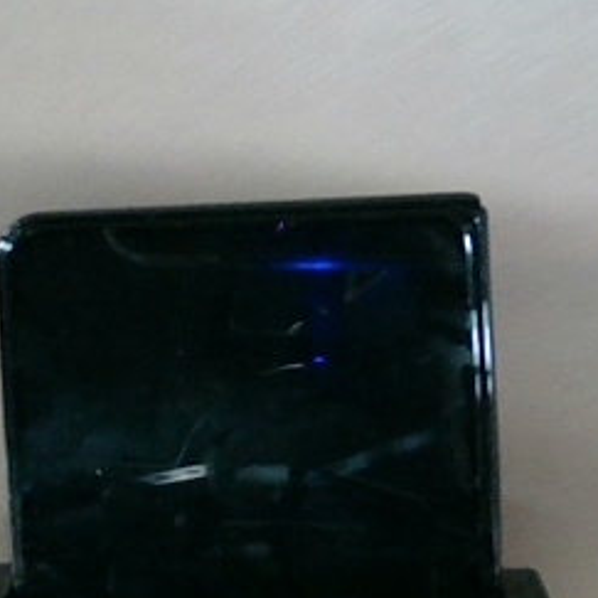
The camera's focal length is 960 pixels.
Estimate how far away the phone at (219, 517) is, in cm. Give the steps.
Physical size ~ 7.2 cm
Endpoints: (13, 527), (495, 505)
Size in pixels = sqrt((495 - 13)**2 + (527 - 505)**2) = 483 px
Depth = focal length * physical size / size in pixels = 960 * 7.2 / 483 = 14.3 cm
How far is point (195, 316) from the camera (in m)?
0.14
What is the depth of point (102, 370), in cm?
14.2
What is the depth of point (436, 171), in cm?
18.9
